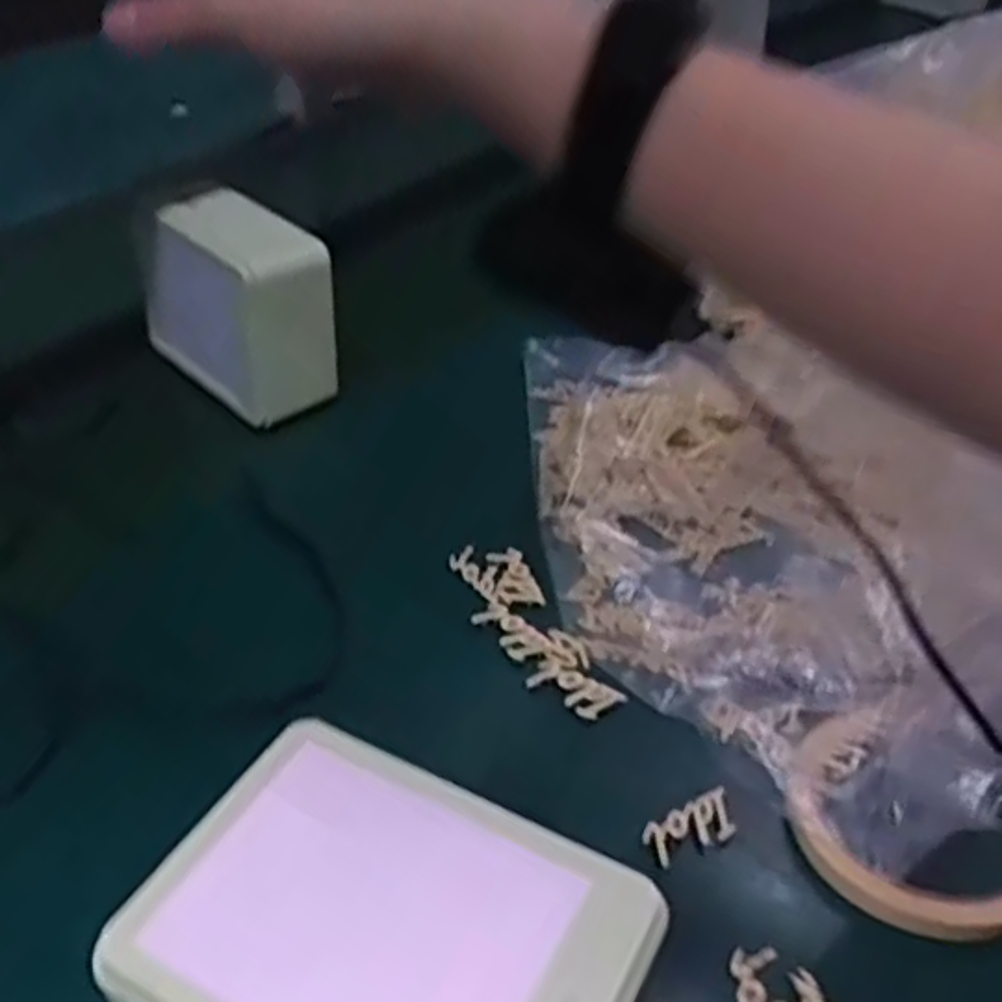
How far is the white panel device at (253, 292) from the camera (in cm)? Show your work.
Edges: (247, 196), (248, 424)
Real size ≈ 13.3 cm
Size in pixels = sqrt((248 - 247)^2 + (424 - 196)^2) = 228 px
Focal length ≈ 1070 px
Depth = focal length * real size / size in pixels = 1070 * 13.3 / 228 = 62.4 cm
